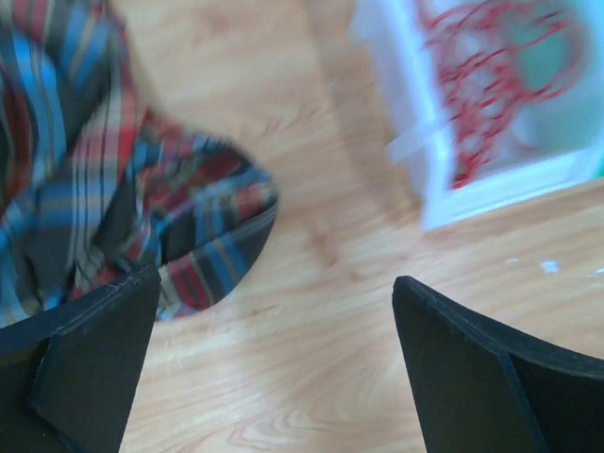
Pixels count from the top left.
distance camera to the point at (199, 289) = 27cm
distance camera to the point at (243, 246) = 27cm
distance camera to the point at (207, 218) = 26cm
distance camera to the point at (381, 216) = 30cm
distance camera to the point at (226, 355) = 29cm
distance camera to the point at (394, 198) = 30cm
